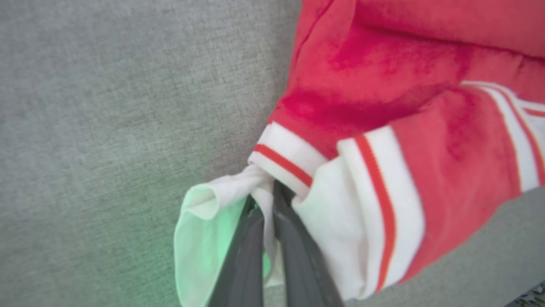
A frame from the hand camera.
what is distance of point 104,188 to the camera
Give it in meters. 0.099m
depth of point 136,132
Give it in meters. 0.102m
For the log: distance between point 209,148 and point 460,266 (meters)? 0.186m
